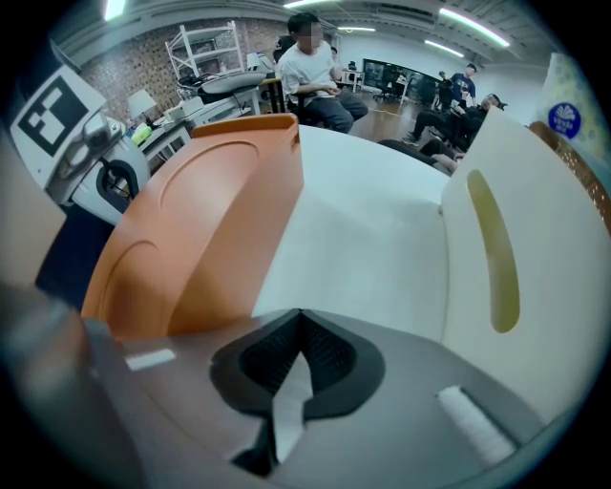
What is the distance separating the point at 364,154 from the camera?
195mm

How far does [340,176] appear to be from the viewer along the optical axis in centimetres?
17.3

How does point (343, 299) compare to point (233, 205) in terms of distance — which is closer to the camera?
point (233, 205)

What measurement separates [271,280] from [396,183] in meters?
0.188

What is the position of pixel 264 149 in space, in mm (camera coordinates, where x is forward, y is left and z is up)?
(105, 32, 75)

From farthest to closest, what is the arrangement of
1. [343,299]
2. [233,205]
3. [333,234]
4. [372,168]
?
[372,168] > [333,234] > [343,299] > [233,205]

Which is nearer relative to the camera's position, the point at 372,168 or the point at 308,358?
the point at 308,358

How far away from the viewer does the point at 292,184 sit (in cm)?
13.5

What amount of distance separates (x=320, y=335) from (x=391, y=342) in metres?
0.079

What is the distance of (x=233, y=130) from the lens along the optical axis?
0.399 feet

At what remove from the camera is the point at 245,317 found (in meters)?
0.113

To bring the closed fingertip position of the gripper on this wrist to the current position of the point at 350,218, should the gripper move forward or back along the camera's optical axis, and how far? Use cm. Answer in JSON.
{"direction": "forward", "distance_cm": 3.6}

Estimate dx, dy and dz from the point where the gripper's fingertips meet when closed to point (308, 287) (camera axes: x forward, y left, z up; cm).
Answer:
(0.8, -1.1, 1.4)

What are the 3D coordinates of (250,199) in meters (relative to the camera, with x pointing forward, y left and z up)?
(0.099, 0.039, 0.030)

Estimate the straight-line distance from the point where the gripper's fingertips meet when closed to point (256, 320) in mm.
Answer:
40

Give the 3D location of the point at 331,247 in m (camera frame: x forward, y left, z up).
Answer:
(0.130, -0.025, -0.006)

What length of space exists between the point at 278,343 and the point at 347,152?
9.82 inches

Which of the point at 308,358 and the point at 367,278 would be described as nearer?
the point at 308,358

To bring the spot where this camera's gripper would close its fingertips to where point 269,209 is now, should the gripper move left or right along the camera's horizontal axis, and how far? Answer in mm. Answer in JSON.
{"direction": "left", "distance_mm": 22}

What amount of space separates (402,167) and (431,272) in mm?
158

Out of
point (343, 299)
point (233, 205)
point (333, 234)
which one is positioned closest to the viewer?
point (233, 205)

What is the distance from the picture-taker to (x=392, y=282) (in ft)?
0.360

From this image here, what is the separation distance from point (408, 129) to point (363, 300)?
10.365 ft

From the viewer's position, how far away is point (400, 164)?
0.181 metres

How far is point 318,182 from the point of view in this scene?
0.557 ft

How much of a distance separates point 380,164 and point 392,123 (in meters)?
2.997

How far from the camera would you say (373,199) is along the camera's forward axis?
0.152 meters
